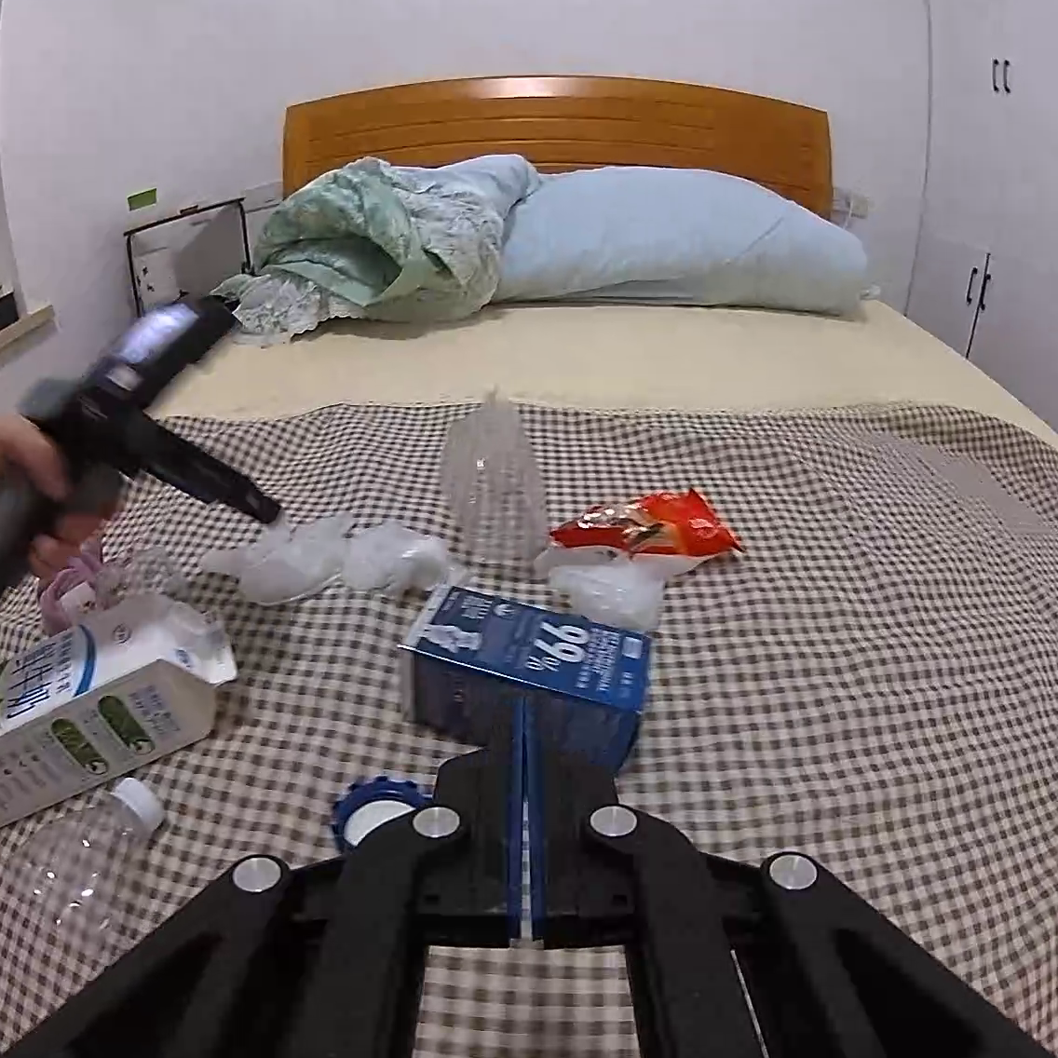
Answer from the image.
Can you estimate how long the red snack bag is? Tell me briefly.
About 5.0 in.

What is the Euclidean distance between the dark blue carton near (474, 653) and the red snack bag near (666, 522)? Tell me briefly.
My estimate is 8.5 in.

At what distance from the camera does the white milk carton near (117, 691) appear? Tell me briefly.
10.0 in from the camera.

